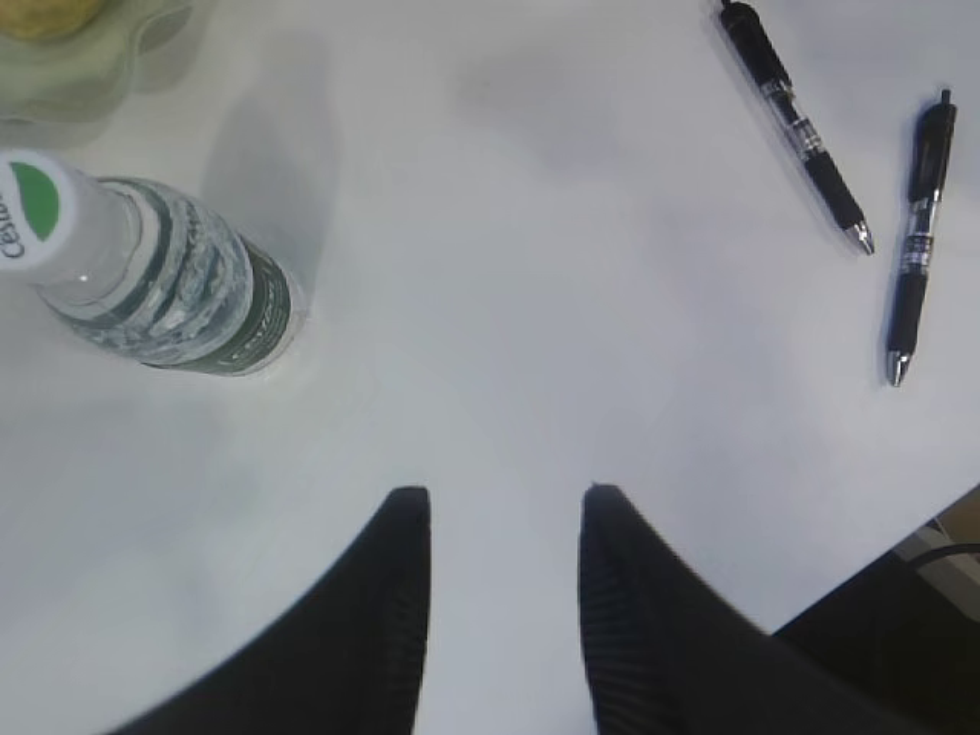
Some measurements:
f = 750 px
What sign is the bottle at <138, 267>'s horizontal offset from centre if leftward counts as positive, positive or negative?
positive

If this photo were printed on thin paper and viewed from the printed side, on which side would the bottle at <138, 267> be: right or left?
left

